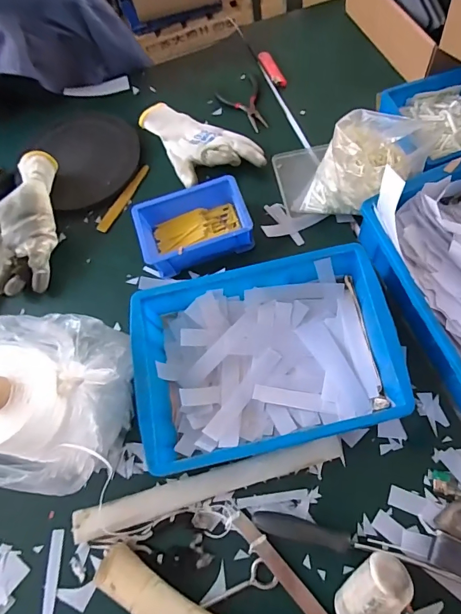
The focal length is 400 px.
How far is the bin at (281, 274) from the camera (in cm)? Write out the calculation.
Edge pixels: (134, 392), (396, 330)
Physical size across the line of sight ≈ 31.3 cm
Size in pixels = √((396 - 134)² + (392 - 330)²) = 269 px
Depth = focal length × physical size / size in pixels = 400 × 31.3 / 269 = 46.5 cm
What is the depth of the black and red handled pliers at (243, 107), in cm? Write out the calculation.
Edge pixels: (215, 94), (268, 126)
Physical size across the line of sight ≈ 10.5 cm
Size in pixels = √((268 - 215)² + (126 - 94)²) = 62 px
Depth = focal length × physical size / size in pixels = 400 × 10.5 / 62 = 67.7 cm
